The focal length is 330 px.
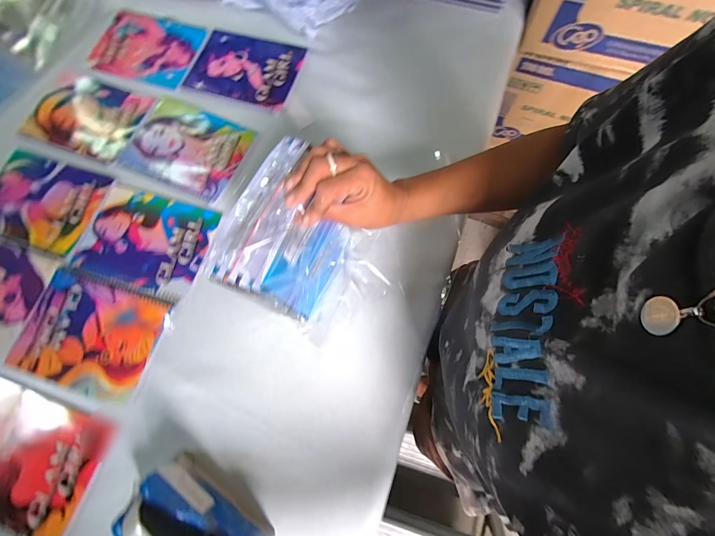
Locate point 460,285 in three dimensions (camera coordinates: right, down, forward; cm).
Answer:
(15.4, 2.6, 49.1)

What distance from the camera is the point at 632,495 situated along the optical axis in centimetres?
14.2

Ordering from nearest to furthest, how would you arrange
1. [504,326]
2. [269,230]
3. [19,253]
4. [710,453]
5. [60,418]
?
1. [710,453]
2. [504,326]
3. [269,230]
4. [60,418]
5. [19,253]

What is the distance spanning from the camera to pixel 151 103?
575 mm

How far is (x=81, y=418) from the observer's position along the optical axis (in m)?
0.44

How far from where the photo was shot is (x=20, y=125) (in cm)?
56.2

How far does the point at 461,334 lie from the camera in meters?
0.33

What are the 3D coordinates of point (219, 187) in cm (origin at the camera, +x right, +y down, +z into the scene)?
(-22.3, -13.1, 52.8)

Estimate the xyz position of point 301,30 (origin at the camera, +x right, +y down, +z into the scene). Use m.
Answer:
(-0.104, -0.443, 0.610)

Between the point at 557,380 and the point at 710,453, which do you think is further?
the point at 557,380

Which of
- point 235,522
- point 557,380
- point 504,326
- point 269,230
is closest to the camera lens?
point 557,380

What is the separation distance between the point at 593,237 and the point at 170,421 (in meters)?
0.51

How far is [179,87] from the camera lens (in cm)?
59.4

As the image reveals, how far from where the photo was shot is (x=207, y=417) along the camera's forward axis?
1.433ft

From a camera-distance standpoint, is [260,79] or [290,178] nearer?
[290,178]

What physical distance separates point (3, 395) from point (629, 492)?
2.218ft

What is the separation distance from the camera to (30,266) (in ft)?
1.63

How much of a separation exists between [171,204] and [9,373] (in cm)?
31.6

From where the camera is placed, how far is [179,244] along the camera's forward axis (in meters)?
0.51

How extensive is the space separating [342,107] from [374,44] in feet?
0.47

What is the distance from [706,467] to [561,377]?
6.4 centimetres

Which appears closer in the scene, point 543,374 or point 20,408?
point 543,374

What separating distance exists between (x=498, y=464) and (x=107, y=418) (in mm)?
487
